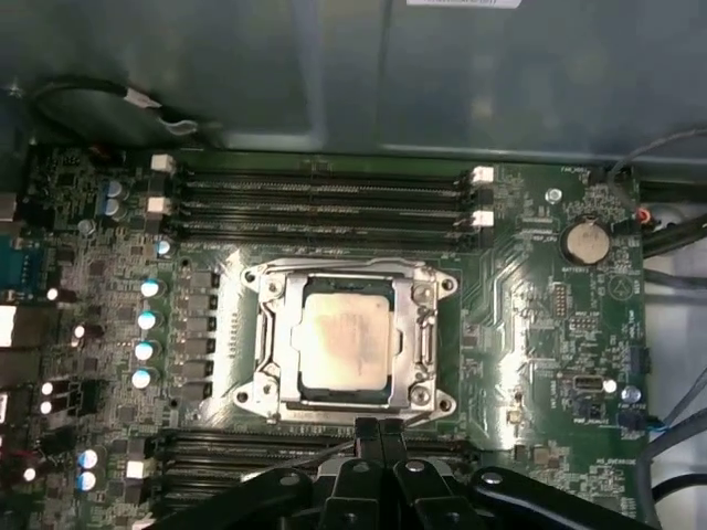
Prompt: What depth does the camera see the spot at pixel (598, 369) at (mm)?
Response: 205 millimetres

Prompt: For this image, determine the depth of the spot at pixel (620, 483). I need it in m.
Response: 0.199 metres

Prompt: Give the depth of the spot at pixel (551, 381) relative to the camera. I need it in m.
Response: 0.205 metres

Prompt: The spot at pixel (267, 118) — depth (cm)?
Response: 19.3 centimetres

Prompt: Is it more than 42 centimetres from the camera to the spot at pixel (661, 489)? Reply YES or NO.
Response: NO

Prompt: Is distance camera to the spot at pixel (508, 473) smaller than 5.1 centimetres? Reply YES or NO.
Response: NO

